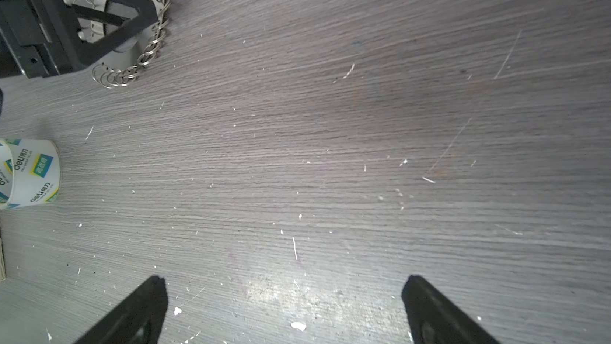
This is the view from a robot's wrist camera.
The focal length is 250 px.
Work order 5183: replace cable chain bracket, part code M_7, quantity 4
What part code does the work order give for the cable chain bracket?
M_7
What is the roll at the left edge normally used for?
It's normally used for sticking or sealing things together.
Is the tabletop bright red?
No, it's grey.
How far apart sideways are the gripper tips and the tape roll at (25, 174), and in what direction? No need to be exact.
Something like 339 millimeters to the left.
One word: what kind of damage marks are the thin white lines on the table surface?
Scratches
